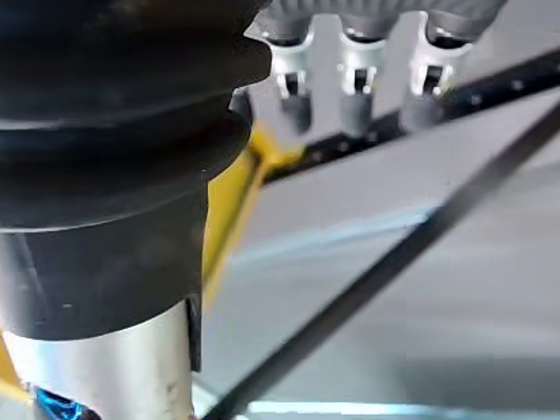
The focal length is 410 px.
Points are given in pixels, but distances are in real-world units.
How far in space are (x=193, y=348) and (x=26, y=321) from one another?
31mm

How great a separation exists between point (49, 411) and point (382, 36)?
140 millimetres

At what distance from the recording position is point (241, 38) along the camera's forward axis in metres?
0.06

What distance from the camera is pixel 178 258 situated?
7.3 cm

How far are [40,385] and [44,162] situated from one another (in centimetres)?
4.5

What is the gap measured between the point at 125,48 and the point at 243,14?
1.8 cm

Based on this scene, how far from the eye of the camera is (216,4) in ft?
0.17

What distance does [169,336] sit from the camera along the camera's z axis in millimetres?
79

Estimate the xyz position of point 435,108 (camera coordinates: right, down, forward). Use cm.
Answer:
(6.6, -4.3, 16.7)

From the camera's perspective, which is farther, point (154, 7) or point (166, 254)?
point (166, 254)

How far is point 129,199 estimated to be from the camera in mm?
57

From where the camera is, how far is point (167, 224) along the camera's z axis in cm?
6.7

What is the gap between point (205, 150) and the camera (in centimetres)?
6.3

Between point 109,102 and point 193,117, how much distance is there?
0.01 meters

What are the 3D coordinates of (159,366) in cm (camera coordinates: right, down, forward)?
(-2.2, 2.9, 8.1)

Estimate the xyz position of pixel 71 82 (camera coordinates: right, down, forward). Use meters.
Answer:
(-0.023, -0.014, 0.046)

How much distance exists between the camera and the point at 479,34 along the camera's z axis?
0.11 m

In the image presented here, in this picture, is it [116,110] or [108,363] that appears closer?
[116,110]

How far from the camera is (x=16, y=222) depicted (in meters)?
0.06

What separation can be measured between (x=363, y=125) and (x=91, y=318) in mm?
183

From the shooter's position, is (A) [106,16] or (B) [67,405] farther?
(B) [67,405]
